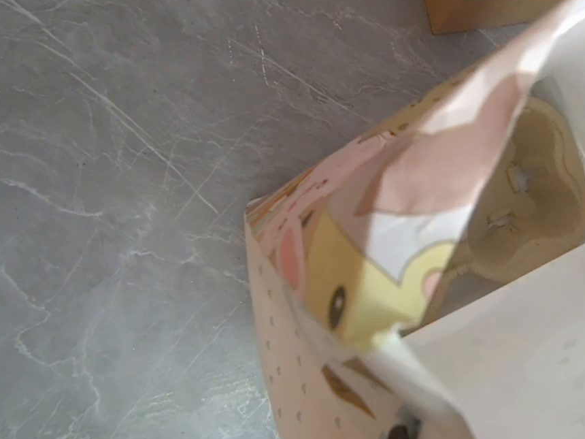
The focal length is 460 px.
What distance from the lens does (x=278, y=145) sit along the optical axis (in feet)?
1.055

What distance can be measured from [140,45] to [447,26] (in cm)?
20.6

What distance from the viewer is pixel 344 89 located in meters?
0.322

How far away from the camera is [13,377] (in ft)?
1.048

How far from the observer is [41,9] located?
12.82 inches

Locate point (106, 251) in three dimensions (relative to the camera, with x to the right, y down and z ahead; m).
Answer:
(-0.106, 0.017, 0.321)

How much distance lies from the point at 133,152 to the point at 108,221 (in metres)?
0.042

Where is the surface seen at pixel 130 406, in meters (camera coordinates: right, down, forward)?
(-0.090, 0.104, 0.318)

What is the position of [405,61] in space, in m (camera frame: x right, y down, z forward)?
(0.083, -0.109, 0.322)

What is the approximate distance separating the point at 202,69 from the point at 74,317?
161 mm

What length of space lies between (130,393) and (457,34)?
0.314 m

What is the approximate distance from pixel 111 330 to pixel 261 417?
104 mm

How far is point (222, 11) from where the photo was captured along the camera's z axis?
1.065 feet

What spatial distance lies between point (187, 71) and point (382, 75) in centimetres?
12.9

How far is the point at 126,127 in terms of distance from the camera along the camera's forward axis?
1.059ft

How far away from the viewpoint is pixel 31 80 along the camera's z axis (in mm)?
324

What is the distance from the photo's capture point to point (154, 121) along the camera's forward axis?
0.323 m

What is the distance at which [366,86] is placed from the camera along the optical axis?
1.056 feet
